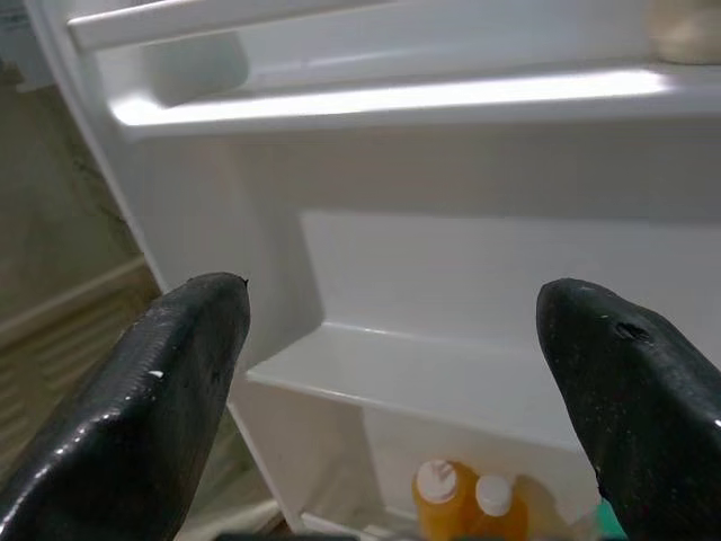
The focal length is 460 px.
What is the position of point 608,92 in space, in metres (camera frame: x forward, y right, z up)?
(0.161, 0.088, 0.064)

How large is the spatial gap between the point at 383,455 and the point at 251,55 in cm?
41.4

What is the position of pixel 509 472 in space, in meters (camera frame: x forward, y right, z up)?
(0.411, 0.134, -0.184)

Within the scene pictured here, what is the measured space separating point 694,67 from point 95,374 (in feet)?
0.64

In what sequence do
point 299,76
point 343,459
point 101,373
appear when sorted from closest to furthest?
point 101,373 → point 299,76 → point 343,459

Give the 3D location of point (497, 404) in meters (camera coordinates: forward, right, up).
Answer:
(0.305, 0.091, -0.090)

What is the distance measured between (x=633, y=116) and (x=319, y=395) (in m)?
0.27

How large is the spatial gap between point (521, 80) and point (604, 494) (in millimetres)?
153

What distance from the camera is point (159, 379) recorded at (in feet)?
0.20

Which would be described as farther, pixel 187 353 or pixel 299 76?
pixel 299 76

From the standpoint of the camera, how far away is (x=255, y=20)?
18.8 centimetres

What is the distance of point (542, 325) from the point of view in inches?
3.94

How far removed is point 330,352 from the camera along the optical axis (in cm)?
37.2

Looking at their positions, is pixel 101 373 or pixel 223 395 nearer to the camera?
pixel 101 373

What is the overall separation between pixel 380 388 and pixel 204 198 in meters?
0.18

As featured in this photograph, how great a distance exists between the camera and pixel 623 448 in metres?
0.07

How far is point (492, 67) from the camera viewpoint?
0.697ft

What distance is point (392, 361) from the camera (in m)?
0.35

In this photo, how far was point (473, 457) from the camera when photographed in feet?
1.39

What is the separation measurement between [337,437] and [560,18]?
17.41 inches

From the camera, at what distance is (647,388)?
0.07m

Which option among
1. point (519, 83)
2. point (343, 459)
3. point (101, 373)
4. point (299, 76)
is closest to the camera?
point (101, 373)

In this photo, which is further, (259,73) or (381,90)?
(259,73)
